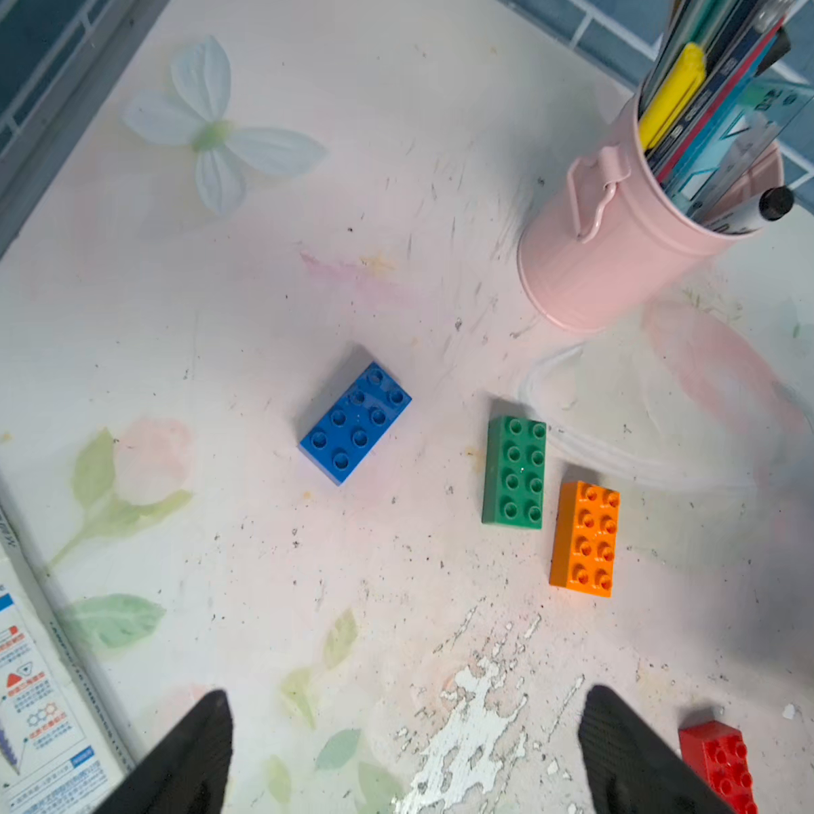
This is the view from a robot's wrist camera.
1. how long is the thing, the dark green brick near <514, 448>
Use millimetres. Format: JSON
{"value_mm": 64}
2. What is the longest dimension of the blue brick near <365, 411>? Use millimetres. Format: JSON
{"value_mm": 66}
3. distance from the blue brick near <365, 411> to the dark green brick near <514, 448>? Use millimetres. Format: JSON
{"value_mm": 96}
